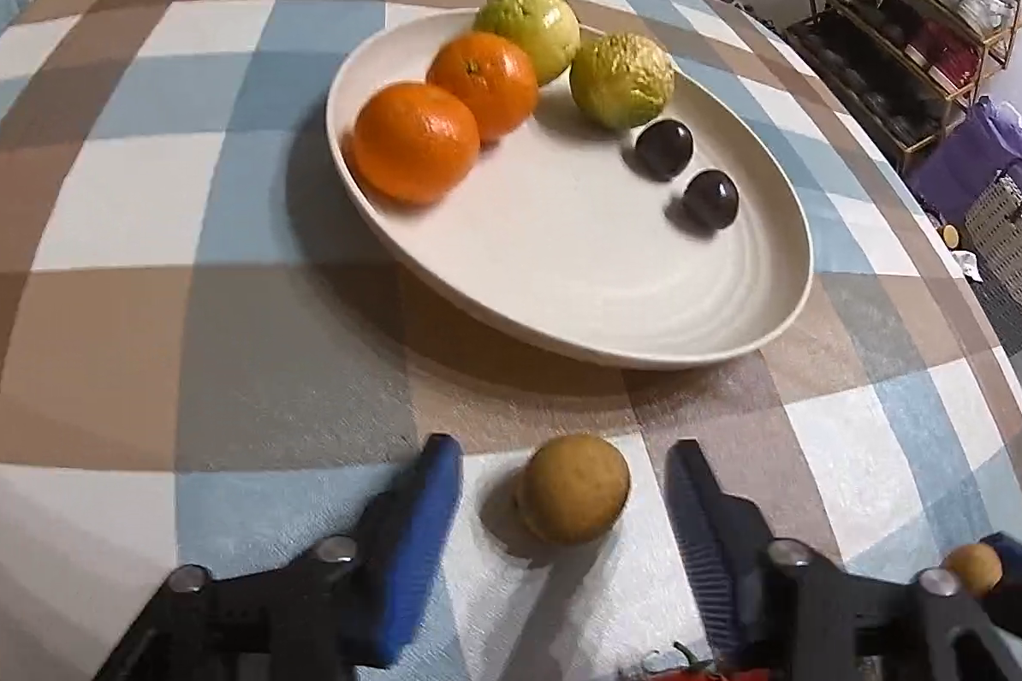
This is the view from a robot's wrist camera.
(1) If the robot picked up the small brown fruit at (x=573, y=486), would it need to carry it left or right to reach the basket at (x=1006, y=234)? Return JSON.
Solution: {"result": "right"}
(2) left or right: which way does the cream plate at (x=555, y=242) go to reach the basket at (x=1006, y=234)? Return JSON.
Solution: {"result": "right"}
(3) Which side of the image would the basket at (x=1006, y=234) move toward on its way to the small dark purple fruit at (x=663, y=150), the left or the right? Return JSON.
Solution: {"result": "left"}
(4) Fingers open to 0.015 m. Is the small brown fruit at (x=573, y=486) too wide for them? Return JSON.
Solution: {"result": true}
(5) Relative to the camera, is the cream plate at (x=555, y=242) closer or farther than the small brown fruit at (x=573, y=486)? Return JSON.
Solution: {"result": "farther"}
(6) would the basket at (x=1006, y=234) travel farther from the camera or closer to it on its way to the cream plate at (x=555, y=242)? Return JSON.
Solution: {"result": "closer"}
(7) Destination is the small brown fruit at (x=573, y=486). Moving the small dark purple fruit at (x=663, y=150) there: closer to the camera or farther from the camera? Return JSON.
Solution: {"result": "closer"}
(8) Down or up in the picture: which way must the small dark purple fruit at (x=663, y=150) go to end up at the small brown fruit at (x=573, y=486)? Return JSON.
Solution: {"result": "down"}
